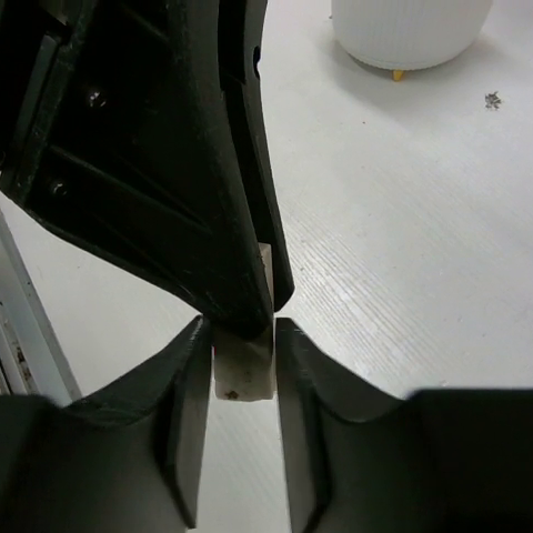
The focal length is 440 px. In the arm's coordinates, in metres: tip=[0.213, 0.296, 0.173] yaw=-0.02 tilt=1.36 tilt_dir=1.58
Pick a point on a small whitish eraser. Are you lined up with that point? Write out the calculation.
Small whitish eraser: pixel (243, 363)
Spot straight below the gripper: (241, 325)
Offset right in the image ≈ 0.000 m
Offset up in the image ≈ -0.013 m
Image right, in the arm's axes = (cos(yaw), sin(yaw)) = (cos(-0.02), sin(-0.02)) = (1.000, -0.020)
Image up, in the arm's axes = (-sin(yaw), cos(yaw)) = (0.020, 1.000)
Move = offset right × image right + offset up × image up = 0.000 × (1.000, -0.020) + (-0.013) × (0.020, 1.000) = (0.000, -0.013) m
Target = tip + move = (0.213, 0.296) + (0.000, -0.013) = (0.213, 0.283) m
Distance to move = √(0.000² + (-0.013)²) = 0.013 m
Lined up (within 0.02 m)? 0.013 < 0.02, so yes
